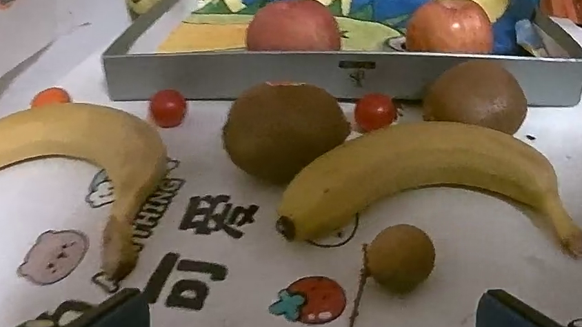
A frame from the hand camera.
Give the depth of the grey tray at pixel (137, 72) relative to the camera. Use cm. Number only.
35
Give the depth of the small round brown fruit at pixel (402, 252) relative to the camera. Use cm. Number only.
20
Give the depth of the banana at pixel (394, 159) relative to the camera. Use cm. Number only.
25
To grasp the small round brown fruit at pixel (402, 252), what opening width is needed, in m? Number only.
0.03
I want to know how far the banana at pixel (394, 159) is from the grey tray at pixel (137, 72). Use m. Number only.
0.20
